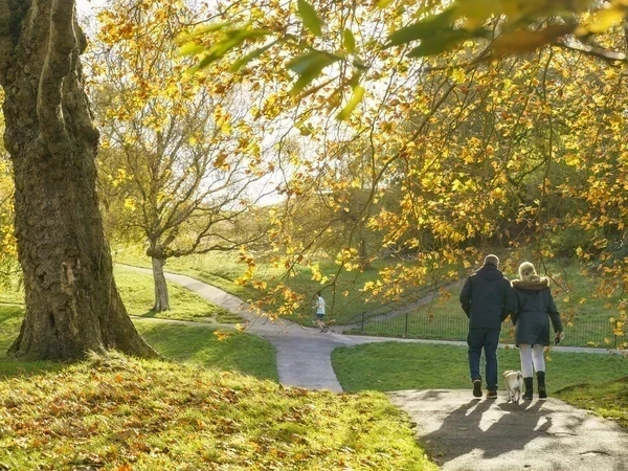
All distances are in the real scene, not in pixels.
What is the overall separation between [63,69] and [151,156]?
837 inches

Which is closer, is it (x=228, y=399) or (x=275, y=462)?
(x=275, y=462)

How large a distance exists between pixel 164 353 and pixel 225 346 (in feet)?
6.60

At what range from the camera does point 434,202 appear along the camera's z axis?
1124cm

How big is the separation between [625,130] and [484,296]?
6624 millimetres

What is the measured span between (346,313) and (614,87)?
86.2 feet

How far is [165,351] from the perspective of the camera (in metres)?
27.4

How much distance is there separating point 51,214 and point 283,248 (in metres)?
3.44

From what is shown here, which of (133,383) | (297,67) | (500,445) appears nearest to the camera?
(297,67)

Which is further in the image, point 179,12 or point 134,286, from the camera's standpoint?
point 134,286

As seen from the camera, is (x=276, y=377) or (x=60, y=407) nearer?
(x=60, y=407)

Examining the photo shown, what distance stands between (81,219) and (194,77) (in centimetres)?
297

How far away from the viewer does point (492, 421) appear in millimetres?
8708

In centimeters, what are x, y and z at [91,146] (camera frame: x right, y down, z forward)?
(-302, -122, 1131)

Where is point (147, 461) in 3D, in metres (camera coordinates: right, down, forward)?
(-1.17, 1.59, 5.85)

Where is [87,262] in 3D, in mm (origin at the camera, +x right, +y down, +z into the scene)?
(-2981, 352, 10964)

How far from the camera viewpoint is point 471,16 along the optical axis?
1.17m

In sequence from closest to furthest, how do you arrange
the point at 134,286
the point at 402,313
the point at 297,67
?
the point at 297,67
the point at 402,313
the point at 134,286

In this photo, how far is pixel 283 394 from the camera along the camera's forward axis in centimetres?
992

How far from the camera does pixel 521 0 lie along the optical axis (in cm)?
118

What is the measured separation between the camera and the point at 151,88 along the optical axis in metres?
9.79

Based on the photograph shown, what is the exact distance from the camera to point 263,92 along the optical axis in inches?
390

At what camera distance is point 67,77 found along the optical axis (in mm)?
11146
